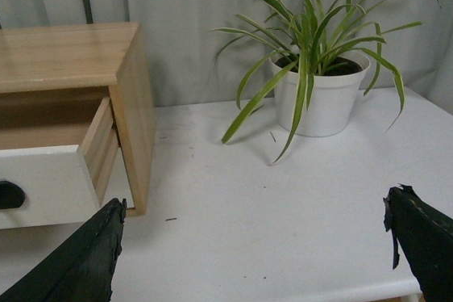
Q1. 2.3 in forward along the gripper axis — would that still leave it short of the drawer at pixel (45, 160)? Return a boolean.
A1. True

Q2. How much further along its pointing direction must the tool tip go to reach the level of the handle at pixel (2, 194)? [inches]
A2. Around 4.5 in

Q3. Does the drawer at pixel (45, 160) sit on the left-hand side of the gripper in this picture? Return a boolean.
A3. True

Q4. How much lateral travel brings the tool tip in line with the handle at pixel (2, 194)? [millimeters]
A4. 176 mm left

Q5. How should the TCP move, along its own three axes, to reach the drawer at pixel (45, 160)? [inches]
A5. 5.4 in left, then 2.8 in down, then 4.7 in forward

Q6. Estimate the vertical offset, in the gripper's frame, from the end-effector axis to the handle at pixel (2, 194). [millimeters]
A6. 102 mm down

